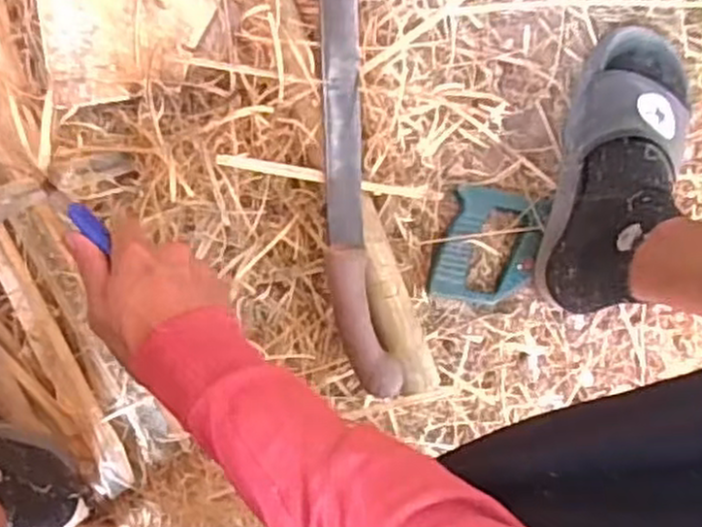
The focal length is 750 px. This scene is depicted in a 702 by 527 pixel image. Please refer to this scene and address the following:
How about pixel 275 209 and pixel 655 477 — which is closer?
pixel 655 477

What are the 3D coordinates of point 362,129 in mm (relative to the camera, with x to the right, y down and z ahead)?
(8, -117, 670)

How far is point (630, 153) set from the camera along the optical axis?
24.21 inches

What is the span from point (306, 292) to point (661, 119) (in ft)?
1.080

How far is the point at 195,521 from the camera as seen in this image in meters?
0.583

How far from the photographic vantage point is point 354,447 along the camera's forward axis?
1.189 feet

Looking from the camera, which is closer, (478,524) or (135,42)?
(478,524)

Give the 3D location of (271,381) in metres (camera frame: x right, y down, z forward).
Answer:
(-0.043, 0.064, 0.402)

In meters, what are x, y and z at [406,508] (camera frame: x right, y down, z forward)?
(0.024, 0.109, 0.333)

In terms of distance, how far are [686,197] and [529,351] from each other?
19.8 centimetres

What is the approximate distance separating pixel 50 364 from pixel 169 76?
0.262 meters

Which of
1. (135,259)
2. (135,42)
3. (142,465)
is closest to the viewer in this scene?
(135,259)

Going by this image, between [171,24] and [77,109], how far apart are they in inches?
4.27

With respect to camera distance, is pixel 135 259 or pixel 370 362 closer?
pixel 135 259

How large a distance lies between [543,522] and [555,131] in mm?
436

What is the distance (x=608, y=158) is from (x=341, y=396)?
302 mm

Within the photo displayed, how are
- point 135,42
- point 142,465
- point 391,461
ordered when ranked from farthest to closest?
point 135,42 > point 142,465 > point 391,461

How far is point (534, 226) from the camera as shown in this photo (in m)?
0.675

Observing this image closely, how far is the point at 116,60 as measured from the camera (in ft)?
2.118

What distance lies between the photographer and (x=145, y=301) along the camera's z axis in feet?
1.429

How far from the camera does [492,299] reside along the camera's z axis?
2.242 ft

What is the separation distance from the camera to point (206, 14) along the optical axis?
64.7 centimetres

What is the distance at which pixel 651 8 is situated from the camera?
2.264 ft
